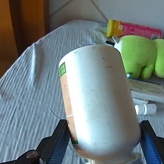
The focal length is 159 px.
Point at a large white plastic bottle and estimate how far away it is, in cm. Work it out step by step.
Location: (98, 96)
Edge pixels: (68, 127), (135, 112)
Span in pixels = √((135 - 68)² + (127 - 112)²) = 69 px
Actual span ≈ 4.5 cm
Depth = focal length × actual span / span in pixels = 159 × 4.5 / 69 = 10.4 cm
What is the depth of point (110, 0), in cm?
57.2
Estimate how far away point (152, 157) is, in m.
0.084
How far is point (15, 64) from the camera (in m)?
0.416
